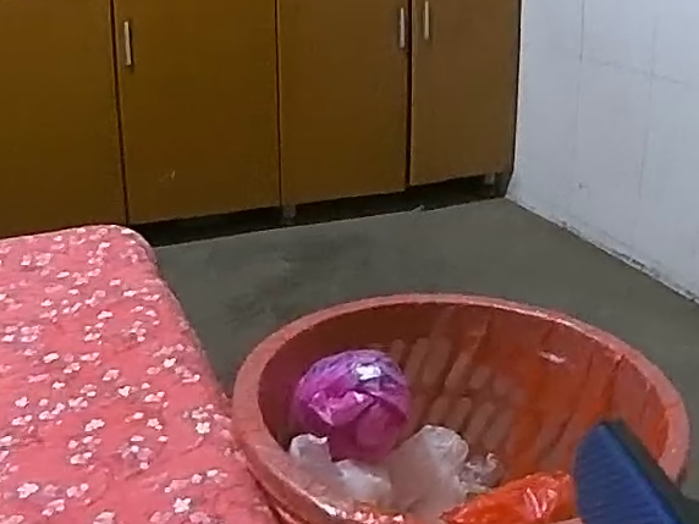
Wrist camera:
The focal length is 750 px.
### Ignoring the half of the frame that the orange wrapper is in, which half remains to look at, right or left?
left

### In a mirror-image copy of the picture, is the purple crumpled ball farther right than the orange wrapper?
yes

